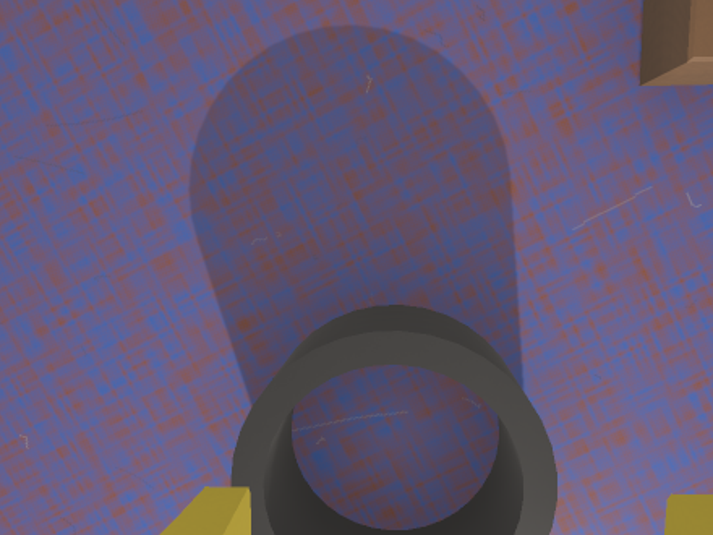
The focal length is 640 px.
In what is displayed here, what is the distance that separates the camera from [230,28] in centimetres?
22.1

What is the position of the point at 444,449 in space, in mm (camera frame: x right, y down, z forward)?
(32, 67, 230)

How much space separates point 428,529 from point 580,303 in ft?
0.325

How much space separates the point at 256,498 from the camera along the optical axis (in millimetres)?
186

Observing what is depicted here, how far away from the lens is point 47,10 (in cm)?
22.5

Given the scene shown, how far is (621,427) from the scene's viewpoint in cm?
22.4

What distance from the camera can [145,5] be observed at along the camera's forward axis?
22.2 centimetres

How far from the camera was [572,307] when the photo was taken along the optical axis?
22.1 centimetres

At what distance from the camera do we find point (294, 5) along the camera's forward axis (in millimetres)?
219

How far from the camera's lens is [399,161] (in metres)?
0.221

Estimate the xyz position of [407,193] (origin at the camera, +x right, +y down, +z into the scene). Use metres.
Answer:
(0.018, -0.025, 0.222)

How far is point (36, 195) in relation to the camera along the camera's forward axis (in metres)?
0.231

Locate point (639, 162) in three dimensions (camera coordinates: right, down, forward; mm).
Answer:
(95, -35, 215)
